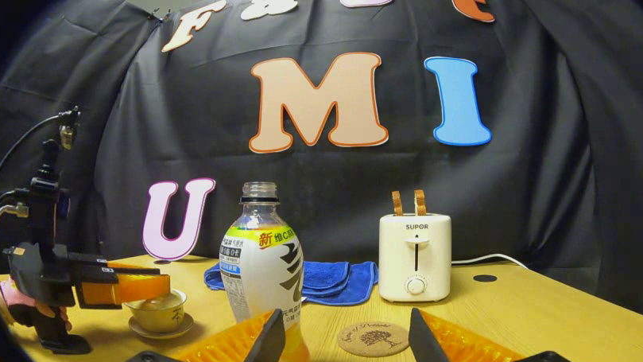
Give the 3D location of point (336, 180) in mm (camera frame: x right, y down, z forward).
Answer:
(39, -2, 660)

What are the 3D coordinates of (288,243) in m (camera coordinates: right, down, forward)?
(-0.023, 0.048, 0.171)

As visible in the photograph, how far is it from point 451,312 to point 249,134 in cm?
70.1

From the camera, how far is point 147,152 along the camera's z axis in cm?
83.2

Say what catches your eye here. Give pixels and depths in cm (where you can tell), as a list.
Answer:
- coaster (373, 338): 25.6 cm
- upright water bottle (262, 268)

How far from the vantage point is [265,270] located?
15.4cm

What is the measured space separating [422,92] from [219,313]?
73.4 centimetres

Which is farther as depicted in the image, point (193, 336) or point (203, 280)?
point (203, 280)

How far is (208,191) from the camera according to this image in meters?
0.76

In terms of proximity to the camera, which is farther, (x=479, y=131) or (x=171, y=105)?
(x=171, y=105)

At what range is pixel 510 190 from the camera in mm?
547

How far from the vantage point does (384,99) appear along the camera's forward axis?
2.080 ft

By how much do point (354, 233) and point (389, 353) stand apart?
17.27 inches

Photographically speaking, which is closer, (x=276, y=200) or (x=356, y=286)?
(x=276, y=200)

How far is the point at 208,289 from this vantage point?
0.46 meters

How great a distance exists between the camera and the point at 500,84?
574 millimetres

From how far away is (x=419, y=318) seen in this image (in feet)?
0.37

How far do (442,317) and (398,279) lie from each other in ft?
0.34
